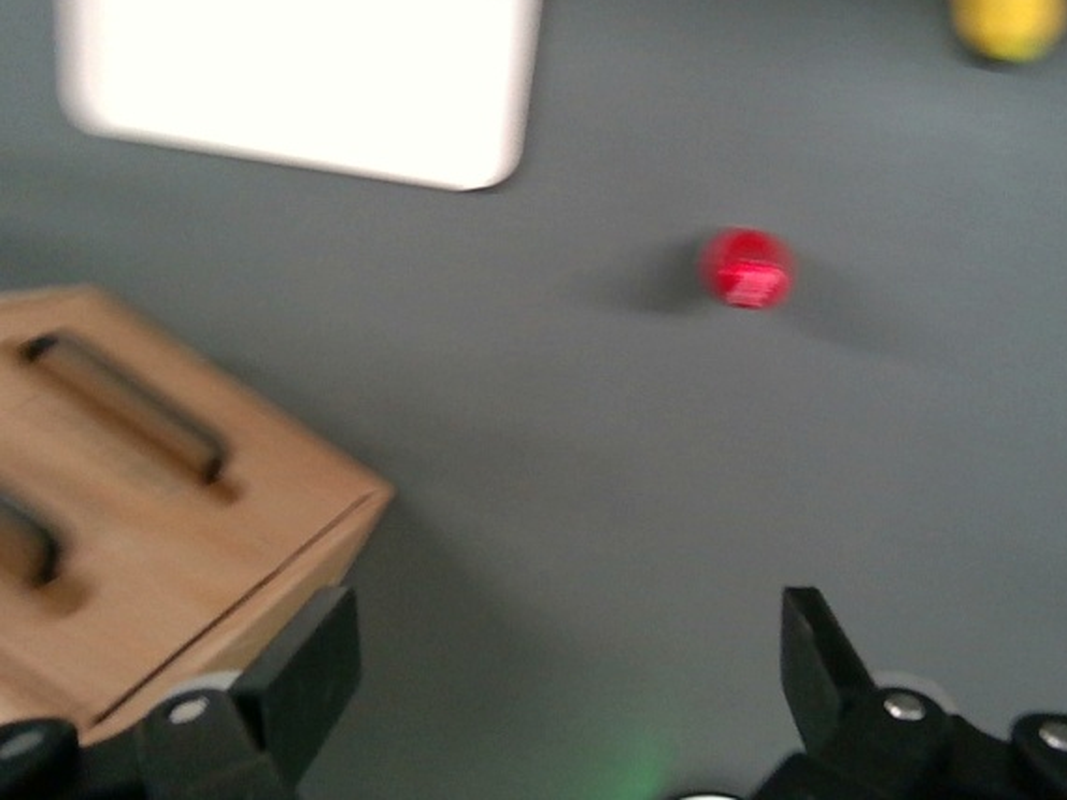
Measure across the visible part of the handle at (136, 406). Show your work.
True size ≈ 16.4 cm
Edge pixels: (37, 337), (222, 466)
Size in pixels = √((222 − 37)² + (466 − 337)²) = 226 px
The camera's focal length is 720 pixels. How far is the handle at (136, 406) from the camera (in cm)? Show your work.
Depth = focal length × true size ÷ size in pixels = 720 × 16.4 ÷ 226 = 52.2 cm
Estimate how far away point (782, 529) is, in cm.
61.7
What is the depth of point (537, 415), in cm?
61.9
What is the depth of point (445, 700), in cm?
69.2
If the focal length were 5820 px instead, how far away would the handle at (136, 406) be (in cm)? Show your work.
Depth = focal length × true size ÷ size in pixels = 5820 × 16.4 ÷ 226 = 422.3 cm
